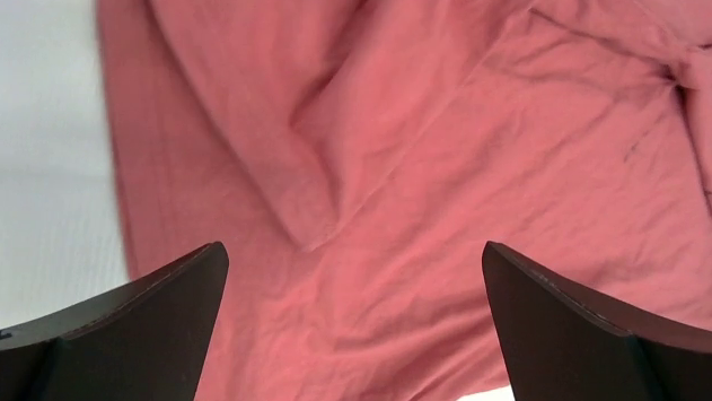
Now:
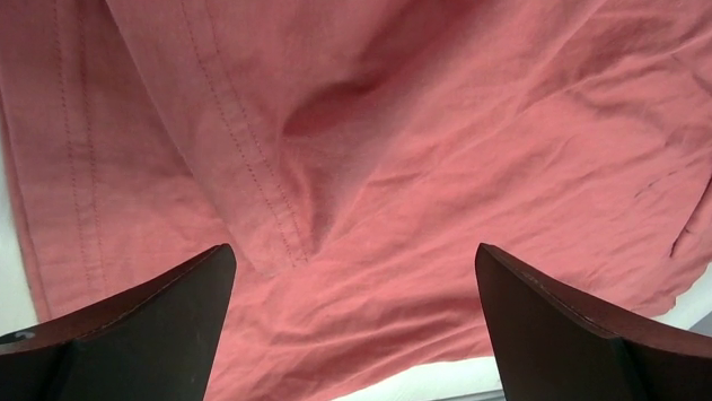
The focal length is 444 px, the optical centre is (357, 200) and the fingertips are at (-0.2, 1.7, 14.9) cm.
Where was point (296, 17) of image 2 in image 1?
[276, 40]
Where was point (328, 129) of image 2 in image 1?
[317, 107]
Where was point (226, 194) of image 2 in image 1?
[259, 167]
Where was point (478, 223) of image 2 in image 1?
[482, 201]
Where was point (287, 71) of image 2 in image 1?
[280, 75]
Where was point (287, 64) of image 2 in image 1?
[279, 70]
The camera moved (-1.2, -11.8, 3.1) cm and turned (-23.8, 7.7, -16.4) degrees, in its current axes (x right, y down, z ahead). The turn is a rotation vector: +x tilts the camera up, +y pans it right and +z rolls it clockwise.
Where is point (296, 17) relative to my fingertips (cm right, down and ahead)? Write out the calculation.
Same point in image 1: (276, 40)
Lens distortion: small
With the camera's turn undone = (276, 40) rotated by (23.8, -7.7, 16.4) degrees = (275, -268)
Shift in y = -268 − 17 = -285 px
Pixels from centre = -268 − 200 = -468 px
Depth = (focal length × move down − pixels from centre × move ahead) / shift = (444 × (-11.8) − (-468) × 3.1) / (-285) = (-5239.2 − (-1450.8)) / (-285) = -3788.4 / (-285) = 13.3 cm
Right of the camera = (x − centre x) × depth / focal length = (296 − 357) × 13.3 / 444 = -1.8 cm
Down from the camera = (y − centre y) × depth / focal length = (17 − 200) × 13.3 / 444 = -5.5 cm
Offset = (right, down, depth) − fingertips = (-1.8, -5.5, 13.3) − (-0.2, 1.7, 14.9) = (-1.6, -7.2, -1.6) cm
If I closed now, would that point be between the fingertips? no
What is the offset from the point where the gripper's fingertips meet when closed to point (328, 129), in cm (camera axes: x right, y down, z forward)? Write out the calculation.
Same point in image 1: (317, 107)
Lens distortion: small
With the camera's turn undone = (317, 107) rotated by (23.8, -7.7, 16.4) degrees = (306, -140)
Shift in y = -140 − 129 = -269 px
Pixels from centre = -140 − 200 = -340 px
Depth = (focal length × move down − pixels from centre × move ahead) / shift = (444 × (-11.8) − (-340) × 3.1) / (-269) = (-5239.2 − (-1054)) / (-269) = -4185.2 / (-269) = 15.6 cm
Right of the camera = (x − centre x) × depth / focal length = (328 − 357) × 15.6 / 444 = -1.0 cm
Down from the camera = (y − centre y) × depth / focal length = (129 − 200) × 15.6 / 444 = -2.5 cm
Offset = (right, down, depth) − fingertips = (-1.0, -2.5, 15.6) − (-0.2, 1.7, 14.9) = (-0.8, -4.2, 0.7) cm
If I closed now, would that point be between the fingertips? no
